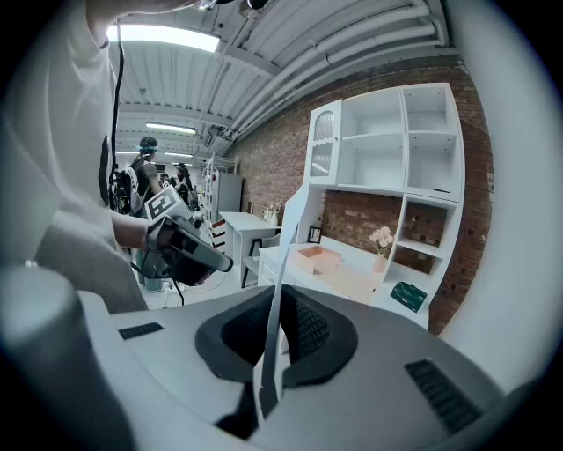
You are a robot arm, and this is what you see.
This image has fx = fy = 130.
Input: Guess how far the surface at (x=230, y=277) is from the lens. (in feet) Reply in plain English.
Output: Measured from the camera, the surface at (x=230, y=277) is 5.5 feet away.
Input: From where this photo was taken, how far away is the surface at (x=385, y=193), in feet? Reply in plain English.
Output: The surface at (x=385, y=193) sits 2.3 feet from the camera.
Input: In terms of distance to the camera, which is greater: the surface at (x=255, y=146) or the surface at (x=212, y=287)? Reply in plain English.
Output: Of the surface at (x=255, y=146) and the surface at (x=212, y=287), the more remote from the camera is the surface at (x=255, y=146).
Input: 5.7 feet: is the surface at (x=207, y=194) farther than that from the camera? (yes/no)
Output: Yes
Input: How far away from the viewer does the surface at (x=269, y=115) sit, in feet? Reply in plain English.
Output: The distance from the camera to the surface at (x=269, y=115) is 6.7 feet.
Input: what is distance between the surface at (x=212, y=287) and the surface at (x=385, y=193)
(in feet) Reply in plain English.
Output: Measured in 3D, the distance from the surface at (x=212, y=287) to the surface at (x=385, y=193) is 6.4 feet.
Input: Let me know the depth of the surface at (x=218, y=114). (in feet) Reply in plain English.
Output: The camera depth at the surface at (x=218, y=114) is 8.3 feet.
